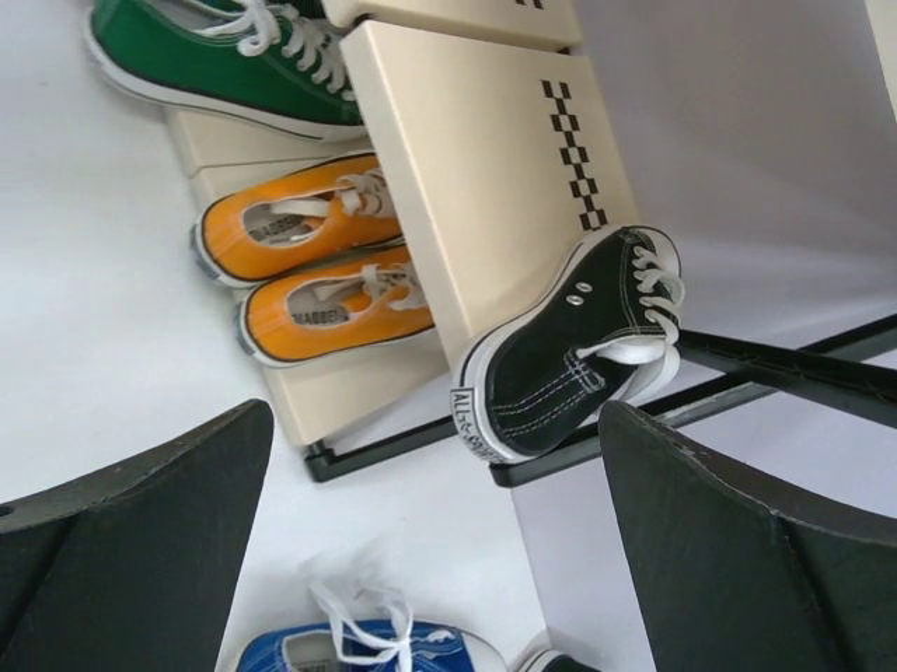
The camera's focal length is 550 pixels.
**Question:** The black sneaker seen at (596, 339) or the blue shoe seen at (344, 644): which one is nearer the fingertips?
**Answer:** the black sneaker

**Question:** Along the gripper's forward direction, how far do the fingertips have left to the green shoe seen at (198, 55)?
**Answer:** about 31 centimeters

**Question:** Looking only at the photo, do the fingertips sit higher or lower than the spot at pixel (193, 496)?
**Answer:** higher

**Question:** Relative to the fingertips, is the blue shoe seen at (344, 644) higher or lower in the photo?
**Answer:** lower

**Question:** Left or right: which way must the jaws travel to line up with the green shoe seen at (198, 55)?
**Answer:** left

